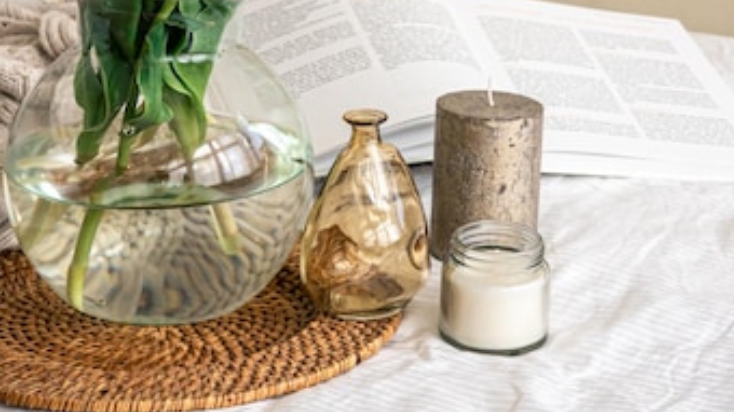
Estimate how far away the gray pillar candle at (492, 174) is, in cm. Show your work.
Endpoints: (451, 93), (442, 260)
True span ≈ 11.5 cm
Apparent span = √((451 − 442)² + (260 − 93)²) = 167 px
Focal length ≈ 1480 px
Depth = focal length × true span ÷ apparent span = 1480 × 11.5 ÷ 167 = 101.9 cm
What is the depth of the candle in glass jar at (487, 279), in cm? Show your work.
Endpoints: (493, 221), (493, 354)
True span ≈ 8.1 cm
Apparent span = 354 − 221 = 133 px
Depth = focal length × true span ÷ apparent span = 1480 × 8.1 ÷ 133 = 90.1 cm
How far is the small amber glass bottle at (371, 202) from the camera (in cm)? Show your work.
Endpoints: (365, 108), (363, 319)
True span ≈ 13.3 cm
Apparent span = √((365 − 363)² + (319 − 108)²) = 211 px
Depth = focal length × true span ÷ apparent span = 1480 × 13.3 ÷ 211 = 93.3 cm
